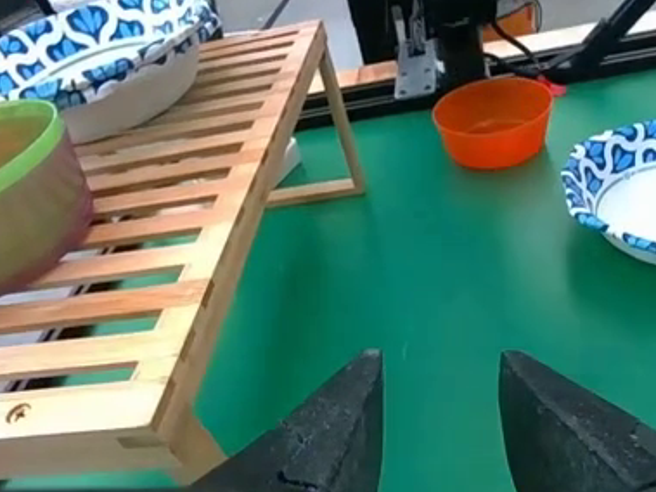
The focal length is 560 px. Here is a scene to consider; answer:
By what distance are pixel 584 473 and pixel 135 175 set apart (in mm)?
315

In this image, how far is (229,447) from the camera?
382 mm

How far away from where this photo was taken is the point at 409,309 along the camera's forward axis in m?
0.434

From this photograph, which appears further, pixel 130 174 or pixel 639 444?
pixel 130 174

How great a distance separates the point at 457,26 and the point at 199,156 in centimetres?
40.4

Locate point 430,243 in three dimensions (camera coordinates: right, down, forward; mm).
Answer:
(90, -2, 488)

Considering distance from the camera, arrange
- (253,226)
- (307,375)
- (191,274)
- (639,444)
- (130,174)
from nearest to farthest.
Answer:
(639,444) < (191,274) < (253,226) < (130,174) < (307,375)

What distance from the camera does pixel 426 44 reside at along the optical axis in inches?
31.38

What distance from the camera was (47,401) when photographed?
0.210 meters

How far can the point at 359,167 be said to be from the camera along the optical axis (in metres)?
0.569

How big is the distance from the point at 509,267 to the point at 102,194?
294 mm

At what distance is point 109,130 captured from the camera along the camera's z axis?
380mm

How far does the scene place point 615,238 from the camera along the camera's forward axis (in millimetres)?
370

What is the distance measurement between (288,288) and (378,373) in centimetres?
40.6

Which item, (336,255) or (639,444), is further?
(336,255)

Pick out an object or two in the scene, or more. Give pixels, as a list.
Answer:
- shelf (111, 288)

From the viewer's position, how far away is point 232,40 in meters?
0.512

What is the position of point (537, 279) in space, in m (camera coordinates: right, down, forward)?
(0.161, 0.026, 0.417)
